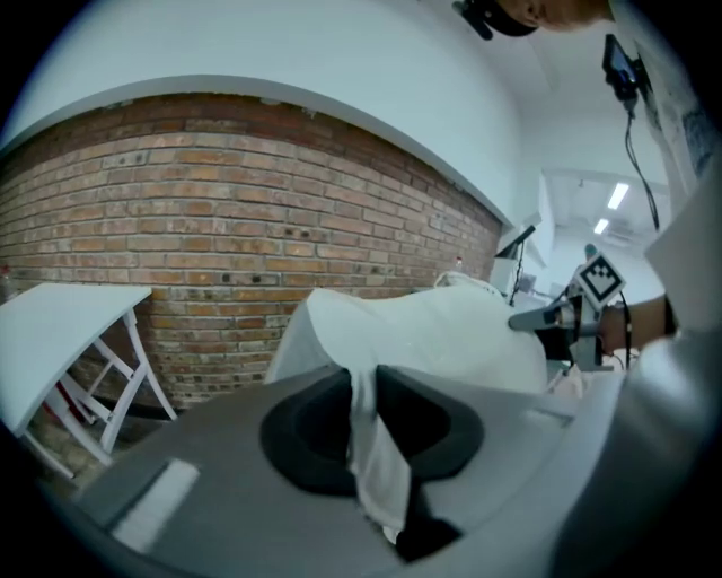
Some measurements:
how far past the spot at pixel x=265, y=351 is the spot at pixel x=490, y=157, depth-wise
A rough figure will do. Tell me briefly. Close to 17 cm.
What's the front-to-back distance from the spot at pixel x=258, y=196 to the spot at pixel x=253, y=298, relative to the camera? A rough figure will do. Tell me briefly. Roughly 9 cm.
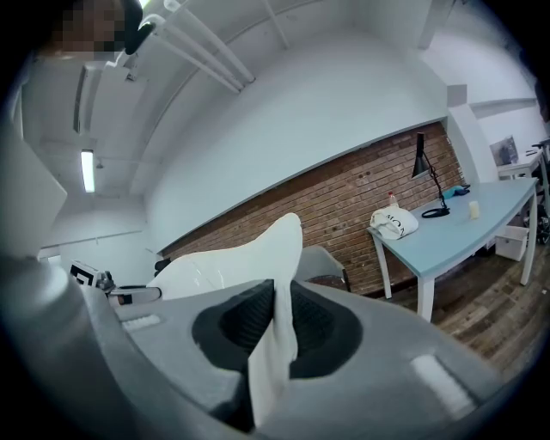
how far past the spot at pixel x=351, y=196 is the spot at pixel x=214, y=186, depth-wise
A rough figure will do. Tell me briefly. Close to 42 cm.
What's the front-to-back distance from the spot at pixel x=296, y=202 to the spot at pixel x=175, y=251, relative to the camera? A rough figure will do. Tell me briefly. Roughly 111 cm.
